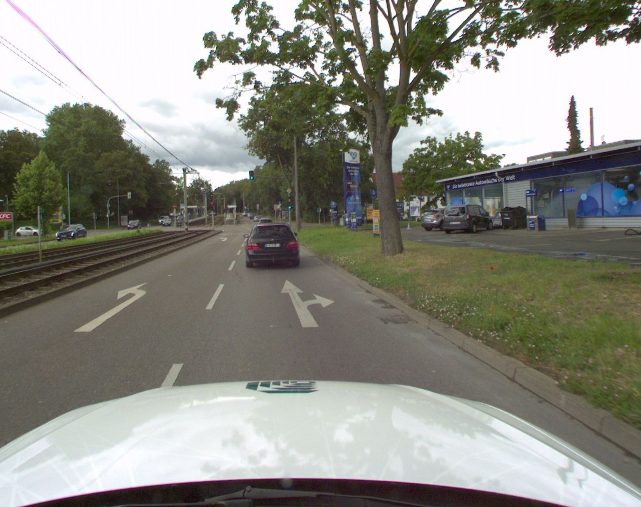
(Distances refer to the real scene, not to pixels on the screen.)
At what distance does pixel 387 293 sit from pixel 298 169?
110 feet

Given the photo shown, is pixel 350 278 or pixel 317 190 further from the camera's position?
pixel 317 190

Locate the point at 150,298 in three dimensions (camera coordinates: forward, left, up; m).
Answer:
(8.39, 3.40, -0.89)

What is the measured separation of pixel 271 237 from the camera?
12980 millimetres

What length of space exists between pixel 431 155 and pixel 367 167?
7.61 meters

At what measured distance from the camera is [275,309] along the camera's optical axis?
24.5ft

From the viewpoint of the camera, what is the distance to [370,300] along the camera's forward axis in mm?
8344

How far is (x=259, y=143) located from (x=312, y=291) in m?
34.4

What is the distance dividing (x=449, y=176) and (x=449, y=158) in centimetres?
204

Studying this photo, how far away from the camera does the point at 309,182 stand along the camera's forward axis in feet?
154

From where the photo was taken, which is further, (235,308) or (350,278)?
(350,278)

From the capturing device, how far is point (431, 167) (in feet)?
165

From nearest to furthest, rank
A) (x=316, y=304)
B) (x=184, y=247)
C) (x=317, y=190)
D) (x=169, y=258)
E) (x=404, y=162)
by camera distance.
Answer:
(x=316, y=304), (x=169, y=258), (x=184, y=247), (x=317, y=190), (x=404, y=162)

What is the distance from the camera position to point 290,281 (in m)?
10.9

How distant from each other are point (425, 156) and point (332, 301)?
44.4m

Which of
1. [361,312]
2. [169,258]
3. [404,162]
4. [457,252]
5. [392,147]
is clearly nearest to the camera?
[361,312]

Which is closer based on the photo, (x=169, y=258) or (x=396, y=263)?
(x=396, y=263)

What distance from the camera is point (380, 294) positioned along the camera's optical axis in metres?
8.66

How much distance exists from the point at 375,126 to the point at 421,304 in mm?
8074

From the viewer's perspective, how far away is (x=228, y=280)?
10975mm

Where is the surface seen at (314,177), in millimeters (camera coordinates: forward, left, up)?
(47238, 605, 8340)

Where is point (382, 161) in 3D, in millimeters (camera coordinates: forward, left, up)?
(12967, -1864, 2734)

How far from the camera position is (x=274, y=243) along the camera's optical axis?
13.0m
